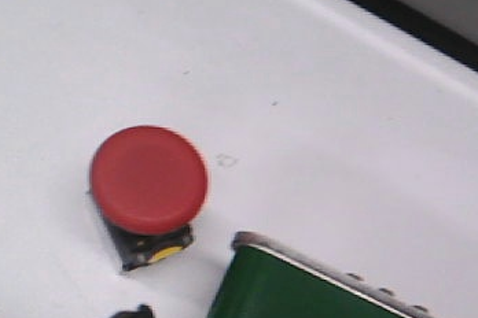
width across the red button at x=147, y=172: 3.7 centimetres
the red button at x=147, y=172 z-depth: 22.6 centimetres
